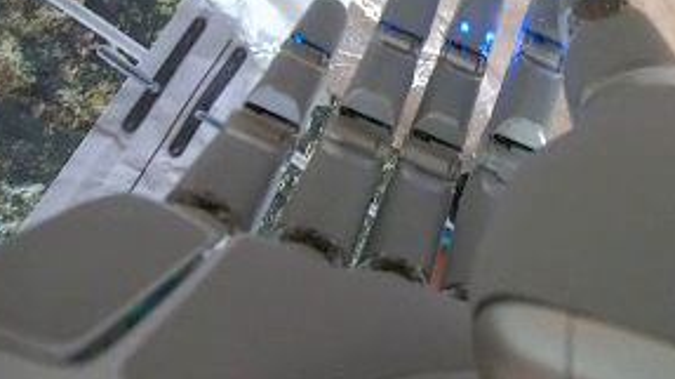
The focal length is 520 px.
how far away is point x=156, y=15 from the camera in this shot
I need it in cm. -> 55.9cm.
Depth to point x=15, y=121, please. I need it in cm. -> 53.6cm.
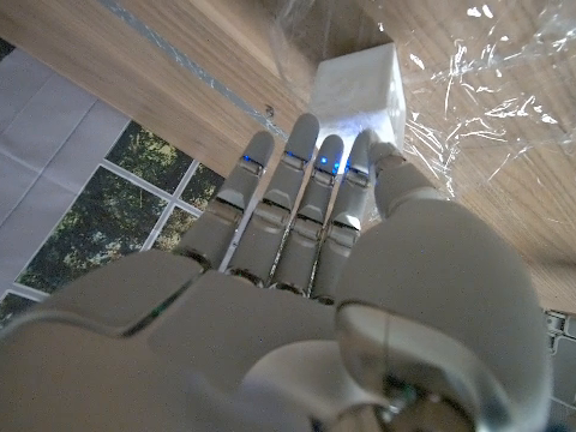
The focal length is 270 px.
how far away is the wrap at x=561, y=84 from the camera in this shot
I need it in cm. -> 13.4cm.
Depth to point x=131, y=87, please. I need it in cm. -> 39.0cm.
